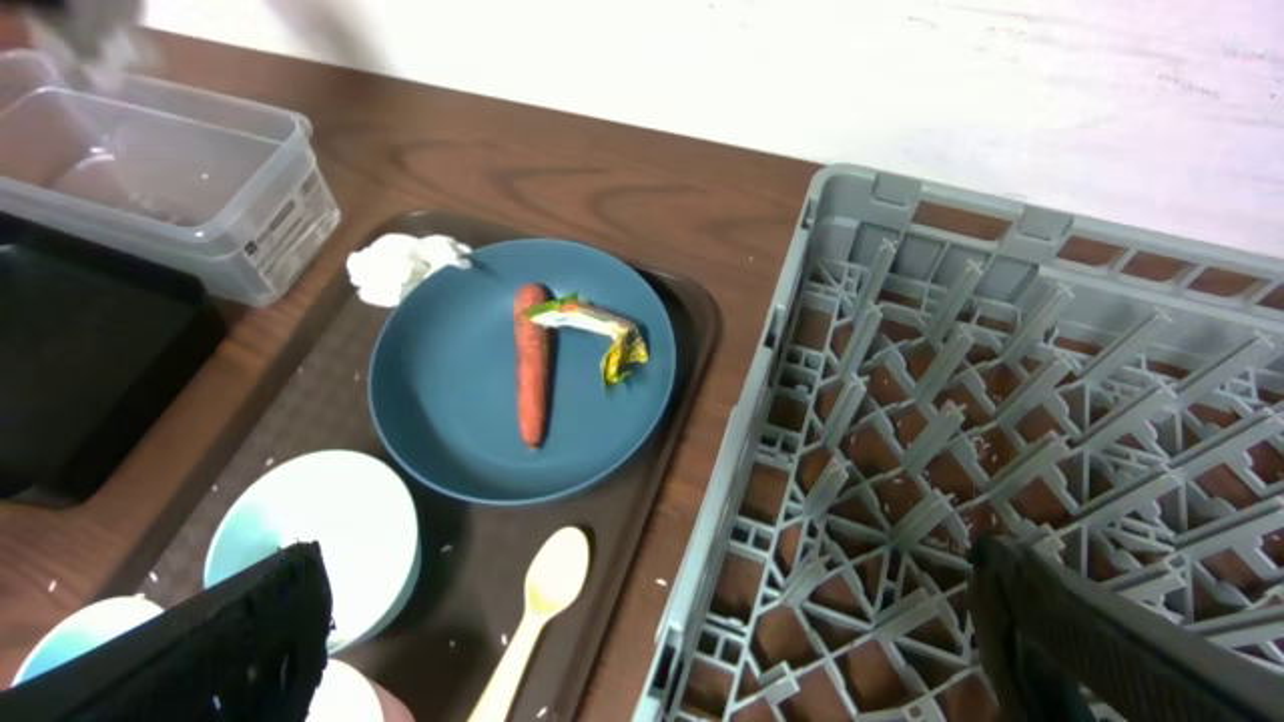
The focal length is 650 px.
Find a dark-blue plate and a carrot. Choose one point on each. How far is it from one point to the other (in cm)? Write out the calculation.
Dark-blue plate: at (444, 364), depth ≈ 47.2 cm
Carrot: at (532, 293), depth ≈ 48.1 cm
Gap across the image ≈ 8.1 cm
Depth gap = 48.1 - 47.2 = 0.9 cm
Straight-line distance = √(gap across the image² + depth gap²) = √(8.1² + 0.9²) = 8.1 cm
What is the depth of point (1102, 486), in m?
0.404
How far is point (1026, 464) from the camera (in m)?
0.370
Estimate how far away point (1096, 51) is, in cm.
43.8
